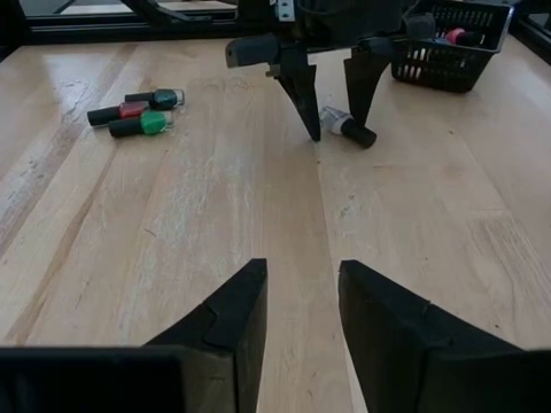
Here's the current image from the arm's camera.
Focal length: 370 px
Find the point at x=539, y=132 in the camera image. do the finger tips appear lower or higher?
lower
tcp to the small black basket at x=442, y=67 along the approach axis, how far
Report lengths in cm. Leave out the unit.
32.2
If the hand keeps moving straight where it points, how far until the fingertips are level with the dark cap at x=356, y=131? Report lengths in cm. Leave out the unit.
25.1
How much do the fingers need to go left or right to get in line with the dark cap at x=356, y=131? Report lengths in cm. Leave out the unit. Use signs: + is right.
7.2
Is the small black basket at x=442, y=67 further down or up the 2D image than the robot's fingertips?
up
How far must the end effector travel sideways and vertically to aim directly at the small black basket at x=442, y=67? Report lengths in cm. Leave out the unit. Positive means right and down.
(17.5, -5.9)
